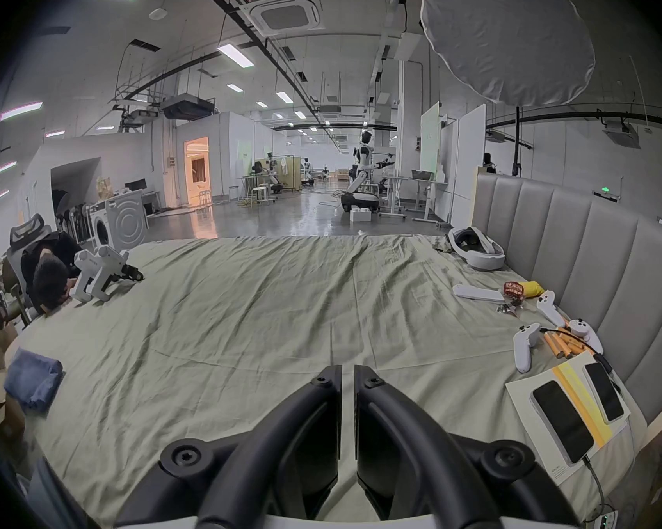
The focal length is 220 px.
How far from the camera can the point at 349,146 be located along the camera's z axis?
20.828 feet

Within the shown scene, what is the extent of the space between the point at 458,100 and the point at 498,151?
2479 millimetres

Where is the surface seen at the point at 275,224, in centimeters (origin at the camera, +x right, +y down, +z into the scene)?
(-92.2, -66.8, 361.2)

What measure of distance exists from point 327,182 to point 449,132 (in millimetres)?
4076

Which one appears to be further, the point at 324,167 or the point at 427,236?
the point at 324,167

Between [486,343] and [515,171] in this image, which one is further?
[515,171]

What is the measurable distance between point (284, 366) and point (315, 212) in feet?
13.555

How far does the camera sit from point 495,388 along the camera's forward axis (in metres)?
0.258

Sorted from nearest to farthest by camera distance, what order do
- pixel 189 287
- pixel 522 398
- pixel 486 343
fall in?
pixel 522 398 → pixel 486 343 → pixel 189 287

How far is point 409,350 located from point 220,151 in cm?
754.0

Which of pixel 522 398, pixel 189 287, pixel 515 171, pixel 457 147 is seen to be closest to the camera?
pixel 522 398

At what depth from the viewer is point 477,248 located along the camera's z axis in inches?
29.06

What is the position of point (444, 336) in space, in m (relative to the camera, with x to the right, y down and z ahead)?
(0.225, 0.143, 0.389)

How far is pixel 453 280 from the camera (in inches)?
23.52

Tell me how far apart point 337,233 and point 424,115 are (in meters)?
3.082

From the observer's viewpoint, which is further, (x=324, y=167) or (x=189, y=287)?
(x=324, y=167)

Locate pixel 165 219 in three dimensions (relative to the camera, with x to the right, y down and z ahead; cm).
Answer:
(-442.1, -125.1, 484.8)

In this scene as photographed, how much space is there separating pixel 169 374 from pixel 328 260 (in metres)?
0.574

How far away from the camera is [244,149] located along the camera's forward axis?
20.870 feet

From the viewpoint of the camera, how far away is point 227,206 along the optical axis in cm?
550.1

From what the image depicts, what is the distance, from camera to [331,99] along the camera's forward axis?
19.955ft

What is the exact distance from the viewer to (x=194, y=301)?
511 millimetres

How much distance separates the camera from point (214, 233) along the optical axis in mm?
3379
